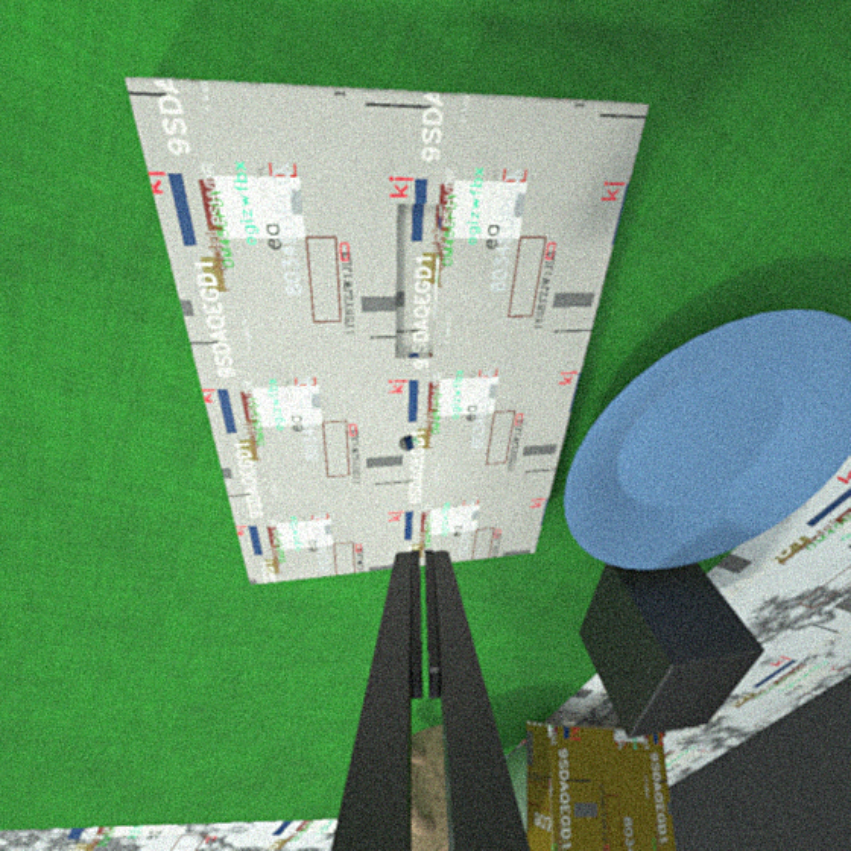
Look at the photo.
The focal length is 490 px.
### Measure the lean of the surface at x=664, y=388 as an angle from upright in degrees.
64 deg

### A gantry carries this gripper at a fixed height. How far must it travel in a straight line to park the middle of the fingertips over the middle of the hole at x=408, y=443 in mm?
20 millimeters

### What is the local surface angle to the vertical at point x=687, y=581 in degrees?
0 deg

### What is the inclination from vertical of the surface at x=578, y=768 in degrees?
31 deg

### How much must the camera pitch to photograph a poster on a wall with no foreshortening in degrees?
53 deg

